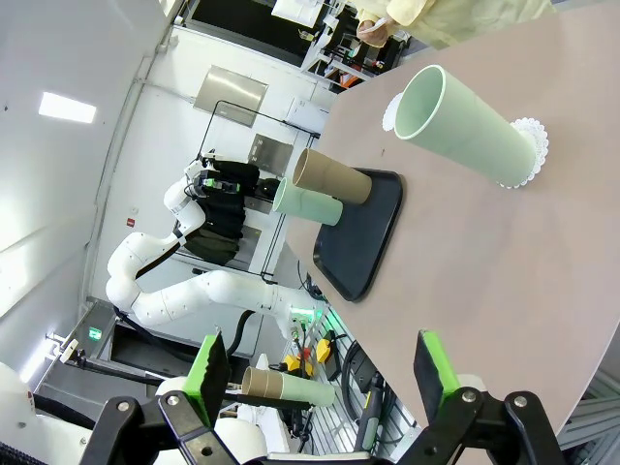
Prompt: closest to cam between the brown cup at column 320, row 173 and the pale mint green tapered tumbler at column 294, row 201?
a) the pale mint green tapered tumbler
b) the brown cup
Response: b) the brown cup

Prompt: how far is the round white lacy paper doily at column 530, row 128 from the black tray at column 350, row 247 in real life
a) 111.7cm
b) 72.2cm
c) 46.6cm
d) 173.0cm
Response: c) 46.6cm

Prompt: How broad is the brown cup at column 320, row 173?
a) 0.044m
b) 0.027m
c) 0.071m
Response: c) 0.071m

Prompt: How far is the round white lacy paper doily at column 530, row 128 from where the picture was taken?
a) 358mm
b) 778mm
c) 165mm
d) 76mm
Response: a) 358mm

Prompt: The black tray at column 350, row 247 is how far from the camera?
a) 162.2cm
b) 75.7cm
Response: b) 75.7cm

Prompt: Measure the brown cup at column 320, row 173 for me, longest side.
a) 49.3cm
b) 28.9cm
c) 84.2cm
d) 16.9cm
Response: d) 16.9cm

